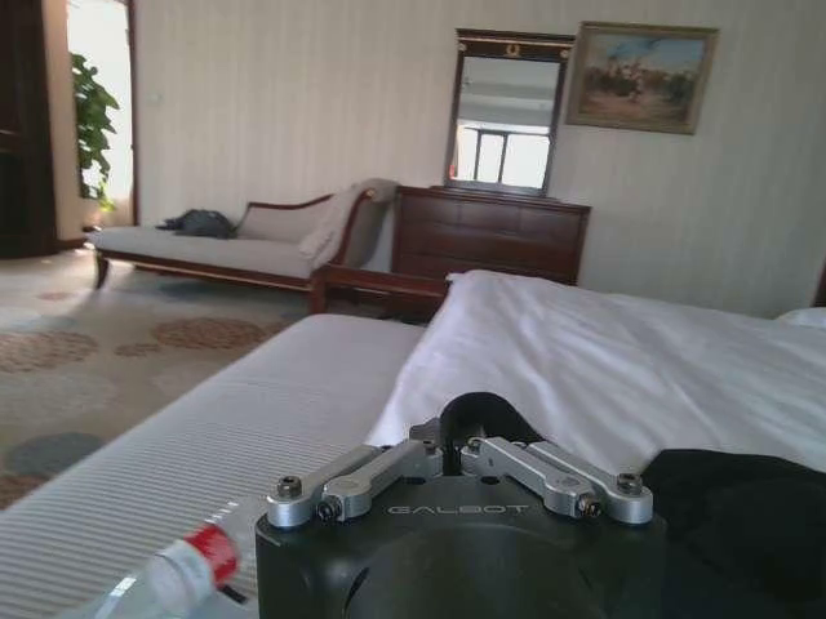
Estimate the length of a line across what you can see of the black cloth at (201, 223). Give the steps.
Actual span ≈ 48.9 cm
Edge pixels: (165, 221), (231, 225)
Apparent span = sqrt((231 - 165)^2 + (225 - 221)^2) = 66 px
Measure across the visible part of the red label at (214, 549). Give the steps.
Actual span ≈ 5.6 cm
Edge pixels: (201, 529), (231, 575)
Apparent span = sqrt((231 - 201)^2 + (575 - 529)^2) = 55 px
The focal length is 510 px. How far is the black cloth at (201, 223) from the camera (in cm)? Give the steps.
Distance from the camera = focal length * actual span / apparent span = 510 * 48.9 / 66 = 377.9 cm
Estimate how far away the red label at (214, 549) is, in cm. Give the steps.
Distance from the camera = focal length * actual span / apparent span = 510 * 5.6 / 55 = 51.9 cm
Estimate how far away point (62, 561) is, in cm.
55.2
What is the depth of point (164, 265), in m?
3.221
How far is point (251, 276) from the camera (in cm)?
314.9
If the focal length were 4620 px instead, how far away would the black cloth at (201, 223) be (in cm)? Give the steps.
Distance from the camera = focal length * actual span / apparent span = 4620 * 48.9 / 66 = 3423.0 cm
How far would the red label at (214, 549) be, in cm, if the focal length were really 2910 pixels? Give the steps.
Distance from the camera = focal length * actual span / apparent span = 2910 * 5.6 / 55 = 296.3 cm
